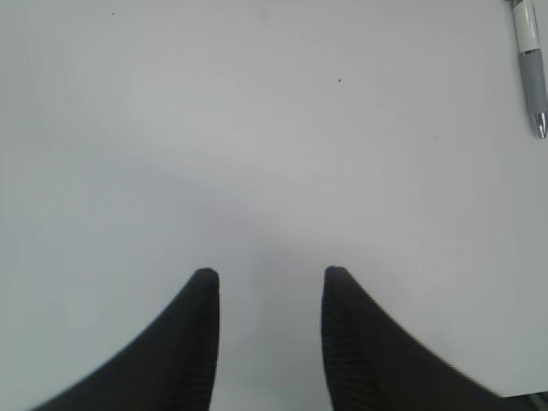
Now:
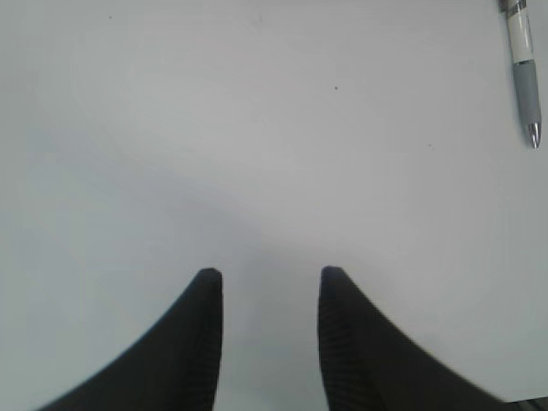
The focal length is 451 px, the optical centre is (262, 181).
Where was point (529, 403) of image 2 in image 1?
[538, 396]
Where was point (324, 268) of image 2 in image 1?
[327, 269]
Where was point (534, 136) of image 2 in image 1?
[541, 126]
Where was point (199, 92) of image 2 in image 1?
[200, 89]
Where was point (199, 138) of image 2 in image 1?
[200, 136]
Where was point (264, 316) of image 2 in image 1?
[270, 315]
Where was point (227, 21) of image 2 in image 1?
[227, 17]
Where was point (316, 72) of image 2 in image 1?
[318, 66]
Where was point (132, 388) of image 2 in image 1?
on the gripper
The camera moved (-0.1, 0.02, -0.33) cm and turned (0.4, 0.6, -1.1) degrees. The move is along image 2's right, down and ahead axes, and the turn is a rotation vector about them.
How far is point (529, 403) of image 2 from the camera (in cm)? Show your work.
Match in image 1: (538, 396)
Lens distortion: small
Without the rotation = (538, 396) rotated by (-0.4, -0.6, 1.1) degrees = (528, 404)
Parallax in x = 528 - 529 = -1 px, too small to triangulate
Depth ≈ 30.4 cm
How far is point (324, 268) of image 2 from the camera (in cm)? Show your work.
Match in image 1: (327, 269)
Lens distortion: small
Without the rotation = (327, 269) rotated by (-0.4, -0.6, 1.1) degrees = (321, 273)
Parallax in y = 273 - 268 = 5 px, too small to triangulate
Depth ≈ 28.6 cm
